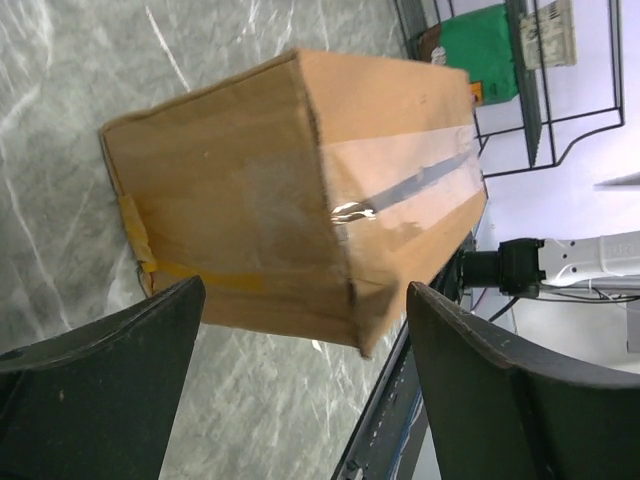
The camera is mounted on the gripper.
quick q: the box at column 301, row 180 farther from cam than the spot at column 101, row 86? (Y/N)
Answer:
N
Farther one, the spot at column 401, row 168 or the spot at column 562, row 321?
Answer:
spot at column 562, row 321
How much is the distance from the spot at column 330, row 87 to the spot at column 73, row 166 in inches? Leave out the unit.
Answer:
6
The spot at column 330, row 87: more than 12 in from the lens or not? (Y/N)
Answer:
N
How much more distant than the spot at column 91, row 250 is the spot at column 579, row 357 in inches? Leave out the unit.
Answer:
35
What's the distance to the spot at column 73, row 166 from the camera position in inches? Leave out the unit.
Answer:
8
